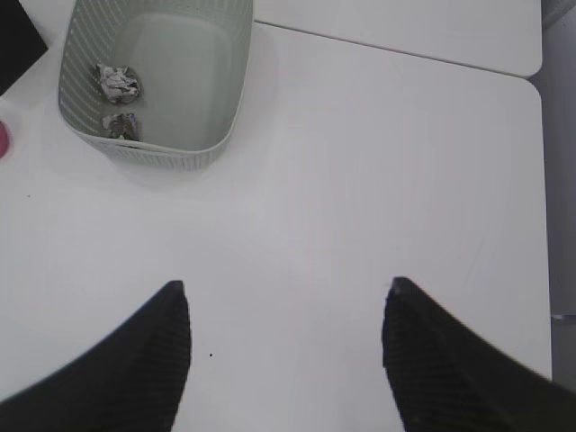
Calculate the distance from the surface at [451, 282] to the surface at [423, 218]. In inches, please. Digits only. 2.9
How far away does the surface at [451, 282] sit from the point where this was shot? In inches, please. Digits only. 19.0
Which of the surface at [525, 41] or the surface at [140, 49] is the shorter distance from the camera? surface at [140, 49]
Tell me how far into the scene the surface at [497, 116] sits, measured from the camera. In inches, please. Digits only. 21.3
